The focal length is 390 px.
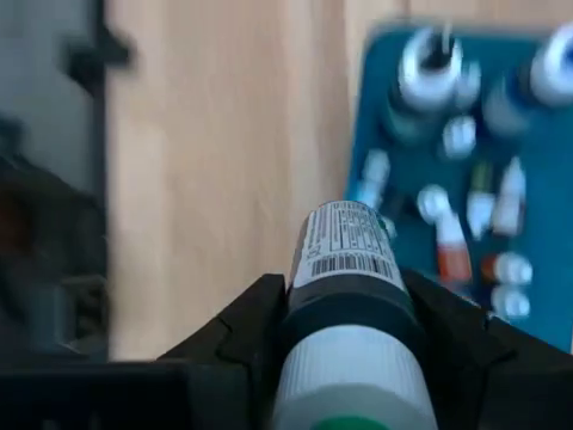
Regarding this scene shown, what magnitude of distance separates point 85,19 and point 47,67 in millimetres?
54

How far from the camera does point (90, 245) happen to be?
1.025ft

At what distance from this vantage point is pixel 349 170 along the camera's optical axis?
286mm

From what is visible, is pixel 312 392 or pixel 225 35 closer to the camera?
pixel 312 392

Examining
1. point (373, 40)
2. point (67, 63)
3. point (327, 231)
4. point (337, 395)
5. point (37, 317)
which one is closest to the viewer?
point (337, 395)

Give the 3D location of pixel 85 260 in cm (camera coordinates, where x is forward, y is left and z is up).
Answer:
(31.1, 15.9, -3.6)

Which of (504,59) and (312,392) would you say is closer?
(312,392)

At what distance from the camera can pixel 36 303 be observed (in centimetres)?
25.8

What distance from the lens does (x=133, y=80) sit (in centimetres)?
31.8

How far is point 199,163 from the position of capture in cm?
30.4

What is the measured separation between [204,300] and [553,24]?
328 mm

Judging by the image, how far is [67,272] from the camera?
312mm

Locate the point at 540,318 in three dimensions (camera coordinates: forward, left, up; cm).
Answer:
(25.7, -17.5, -7.1)

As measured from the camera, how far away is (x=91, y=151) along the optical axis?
321 mm

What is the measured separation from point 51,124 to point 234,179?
168 mm

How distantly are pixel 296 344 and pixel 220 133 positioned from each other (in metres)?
0.25

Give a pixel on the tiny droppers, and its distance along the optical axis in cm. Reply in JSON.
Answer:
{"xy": [479, 204], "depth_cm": 26.4}

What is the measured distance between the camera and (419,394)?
0.204ft
